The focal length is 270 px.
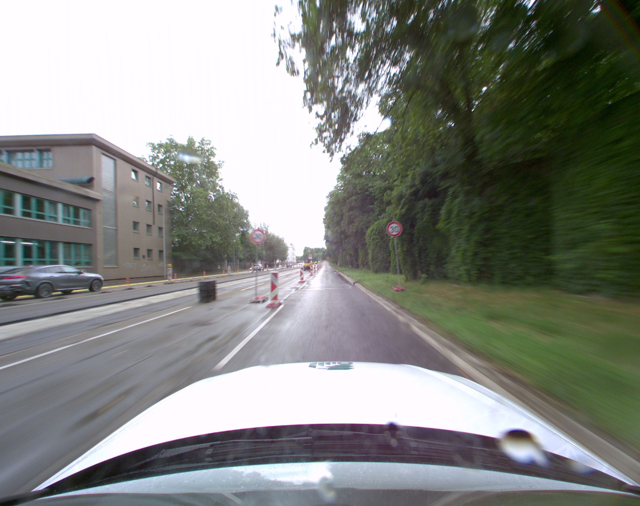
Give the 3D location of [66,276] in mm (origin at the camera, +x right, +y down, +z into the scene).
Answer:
(-13709, 1298, 15030)

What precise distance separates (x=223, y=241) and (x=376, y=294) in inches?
1884

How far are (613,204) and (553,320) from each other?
3.15 meters

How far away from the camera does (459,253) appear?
9949mm

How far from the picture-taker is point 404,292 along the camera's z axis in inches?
401

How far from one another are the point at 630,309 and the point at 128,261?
44.8m

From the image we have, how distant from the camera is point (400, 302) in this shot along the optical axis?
8.46m

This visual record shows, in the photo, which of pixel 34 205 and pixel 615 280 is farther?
pixel 34 205

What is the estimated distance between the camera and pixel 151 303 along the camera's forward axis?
39.4 ft

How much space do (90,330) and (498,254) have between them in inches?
477

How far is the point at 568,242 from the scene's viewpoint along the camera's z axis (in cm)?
667

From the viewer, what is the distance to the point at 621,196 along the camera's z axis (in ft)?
17.5

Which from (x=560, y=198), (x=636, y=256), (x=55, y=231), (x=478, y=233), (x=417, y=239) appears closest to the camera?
(x=636, y=256)

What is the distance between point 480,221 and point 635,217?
4380 millimetres

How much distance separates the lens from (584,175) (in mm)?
6031

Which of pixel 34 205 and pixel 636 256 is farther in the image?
pixel 34 205

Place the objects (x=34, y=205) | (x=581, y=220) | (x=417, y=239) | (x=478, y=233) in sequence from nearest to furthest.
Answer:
(x=581, y=220) → (x=478, y=233) → (x=417, y=239) → (x=34, y=205)

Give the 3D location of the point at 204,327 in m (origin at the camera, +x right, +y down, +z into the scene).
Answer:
(-2.81, 1.81, 6.67)

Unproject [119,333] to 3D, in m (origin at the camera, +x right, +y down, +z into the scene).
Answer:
(-4.57, 1.82, 6.29)

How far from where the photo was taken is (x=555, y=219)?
7279mm

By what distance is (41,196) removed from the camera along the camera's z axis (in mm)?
26347

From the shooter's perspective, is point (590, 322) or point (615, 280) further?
point (615, 280)

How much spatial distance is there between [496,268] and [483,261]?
47cm
